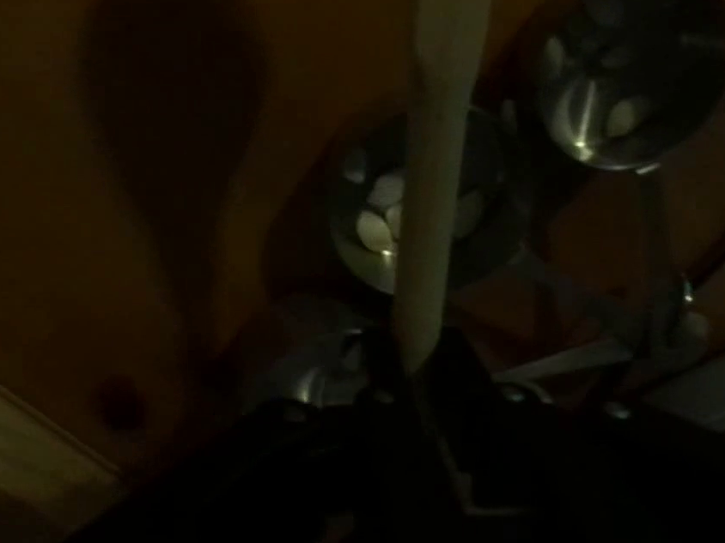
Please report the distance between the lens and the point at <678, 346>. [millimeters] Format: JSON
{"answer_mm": 248}
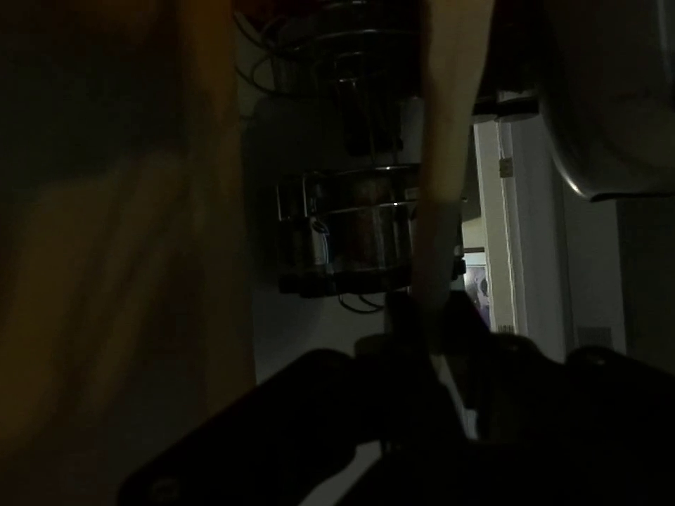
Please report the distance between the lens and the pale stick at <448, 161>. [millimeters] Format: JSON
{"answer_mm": 133}
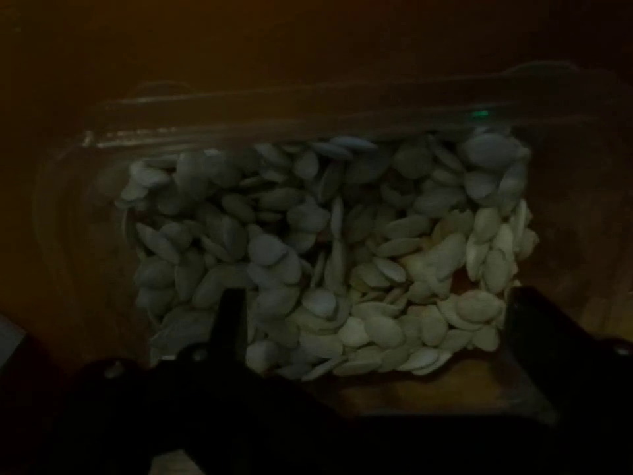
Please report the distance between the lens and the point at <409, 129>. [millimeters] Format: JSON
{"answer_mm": 171}
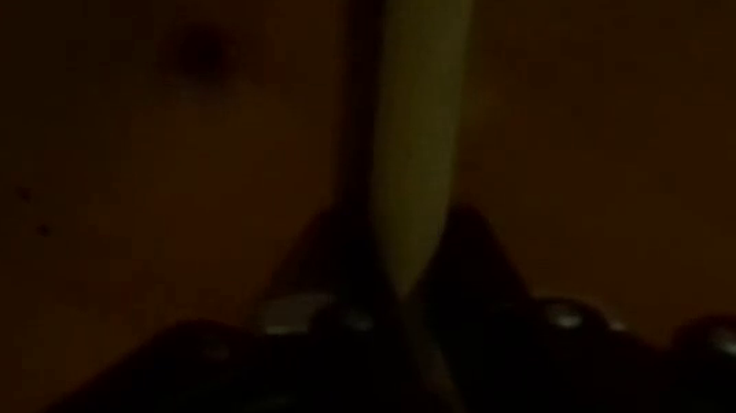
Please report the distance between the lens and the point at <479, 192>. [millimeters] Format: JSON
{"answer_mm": 173}
